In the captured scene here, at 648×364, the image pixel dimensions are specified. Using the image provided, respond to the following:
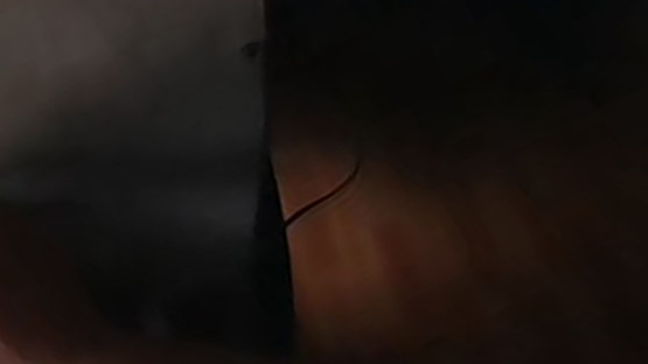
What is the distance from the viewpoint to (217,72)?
0.63 meters

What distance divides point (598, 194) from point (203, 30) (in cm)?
125.7

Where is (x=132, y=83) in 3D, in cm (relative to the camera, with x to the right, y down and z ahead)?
(-13.8, -7.2, 61.2)

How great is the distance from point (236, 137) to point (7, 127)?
0.18 metres

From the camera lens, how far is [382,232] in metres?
1.61

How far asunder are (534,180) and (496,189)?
0.238 feet

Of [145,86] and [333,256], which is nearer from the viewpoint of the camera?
[145,86]

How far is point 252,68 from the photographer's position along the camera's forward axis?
636 mm

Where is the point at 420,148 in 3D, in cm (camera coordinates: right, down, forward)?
(17.2, -6.0, 161.3)

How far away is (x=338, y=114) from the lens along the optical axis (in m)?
1.65

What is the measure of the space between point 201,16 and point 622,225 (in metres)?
1.31

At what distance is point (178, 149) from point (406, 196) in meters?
0.95

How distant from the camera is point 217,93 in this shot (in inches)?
25.53

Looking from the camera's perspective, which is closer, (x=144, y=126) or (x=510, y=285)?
(x=144, y=126)

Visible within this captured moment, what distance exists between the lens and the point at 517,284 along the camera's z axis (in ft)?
5.35

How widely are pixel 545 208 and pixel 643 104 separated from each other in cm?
24.2

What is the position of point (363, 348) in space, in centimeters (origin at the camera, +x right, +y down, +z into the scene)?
(7.1, 30.7, 161.0)

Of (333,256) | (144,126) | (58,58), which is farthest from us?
(333,256)

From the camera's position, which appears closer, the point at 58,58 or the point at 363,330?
the point at 58,58

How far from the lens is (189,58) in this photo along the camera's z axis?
61.0 cm

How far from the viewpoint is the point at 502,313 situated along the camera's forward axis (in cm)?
163.2

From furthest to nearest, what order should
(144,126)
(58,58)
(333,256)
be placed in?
1. (333,256)
2. (144,126)
3. (58,58)

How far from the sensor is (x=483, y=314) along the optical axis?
64.32 inches
